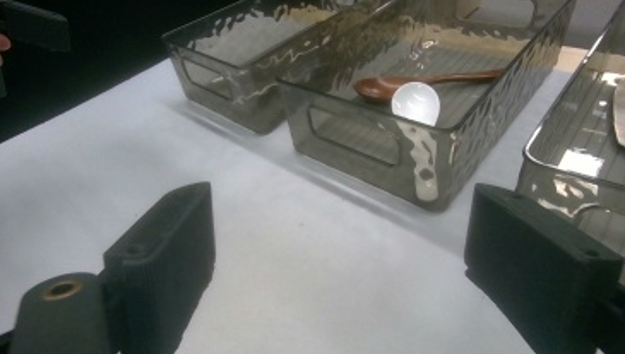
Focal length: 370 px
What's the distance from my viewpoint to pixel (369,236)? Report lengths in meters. It's 0.268 meters away.
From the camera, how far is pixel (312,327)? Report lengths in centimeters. 22.5 centimeters.
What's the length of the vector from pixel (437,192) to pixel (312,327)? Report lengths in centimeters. It's about 12.3 centimeters.
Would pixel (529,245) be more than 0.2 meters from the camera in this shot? no
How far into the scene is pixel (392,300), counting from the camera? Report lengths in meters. The depth is 0.230 meters.
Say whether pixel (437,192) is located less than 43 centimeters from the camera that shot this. yes
